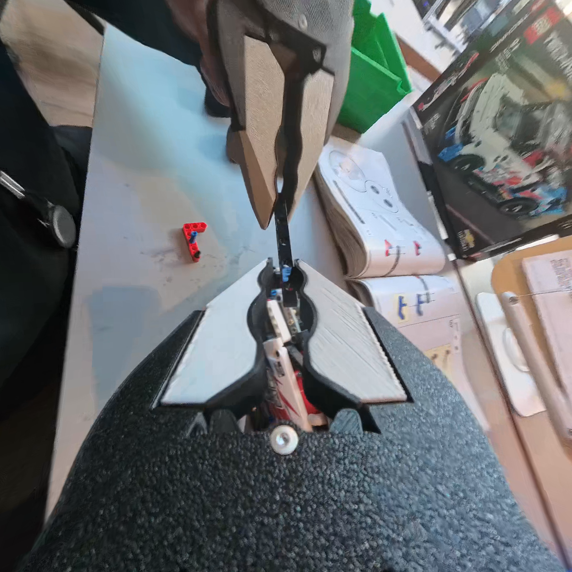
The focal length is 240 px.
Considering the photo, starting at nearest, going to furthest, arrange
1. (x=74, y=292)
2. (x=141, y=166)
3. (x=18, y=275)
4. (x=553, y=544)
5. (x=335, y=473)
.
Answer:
1. (x=335, y=473)
2. (x=18, y=275)
3. (x=74, y=292)
4. (x=141, y=166)
5. (x=553, y=544)

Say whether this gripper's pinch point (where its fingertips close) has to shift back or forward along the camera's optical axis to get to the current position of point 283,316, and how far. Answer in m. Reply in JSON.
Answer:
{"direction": "forward", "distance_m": 0.078}

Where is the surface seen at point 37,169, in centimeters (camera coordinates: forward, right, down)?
(17.5, -18.1, -8.5)

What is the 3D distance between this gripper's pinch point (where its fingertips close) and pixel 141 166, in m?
0.204

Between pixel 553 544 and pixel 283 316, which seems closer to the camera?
pixel 283 316

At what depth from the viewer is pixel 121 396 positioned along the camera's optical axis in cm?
6.4

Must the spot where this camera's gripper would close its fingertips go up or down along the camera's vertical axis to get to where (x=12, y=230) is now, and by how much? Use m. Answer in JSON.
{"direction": "up", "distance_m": 0.022}

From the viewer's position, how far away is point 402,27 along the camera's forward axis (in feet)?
1.990

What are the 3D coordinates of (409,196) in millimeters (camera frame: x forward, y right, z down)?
(486, 249, -181)

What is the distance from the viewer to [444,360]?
358mm

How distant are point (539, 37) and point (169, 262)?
2.418 feet

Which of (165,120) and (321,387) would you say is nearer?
(321,387)

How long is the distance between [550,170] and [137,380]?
0.634 m

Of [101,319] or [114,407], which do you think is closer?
[114,407]

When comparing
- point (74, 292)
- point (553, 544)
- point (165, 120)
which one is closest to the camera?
point (74, 292)

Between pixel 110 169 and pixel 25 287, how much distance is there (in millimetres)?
130

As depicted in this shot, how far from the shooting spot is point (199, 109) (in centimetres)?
30.4

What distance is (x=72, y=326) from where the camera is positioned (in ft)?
0.591

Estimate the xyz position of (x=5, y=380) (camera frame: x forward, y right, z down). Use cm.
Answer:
(16.4, -19.2, 6.5)

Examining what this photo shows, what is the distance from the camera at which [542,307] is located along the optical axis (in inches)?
14.39

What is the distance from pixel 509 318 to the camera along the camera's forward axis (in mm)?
382

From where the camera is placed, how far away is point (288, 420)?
19.1 centimetres

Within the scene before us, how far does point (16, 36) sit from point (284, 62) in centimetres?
146.7

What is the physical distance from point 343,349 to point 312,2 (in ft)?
0.592

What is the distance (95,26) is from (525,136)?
1.483 m

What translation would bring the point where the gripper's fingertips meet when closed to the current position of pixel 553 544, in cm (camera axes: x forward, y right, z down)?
(19.6, 38.9, 38.9)

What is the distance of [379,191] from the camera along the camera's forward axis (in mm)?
419
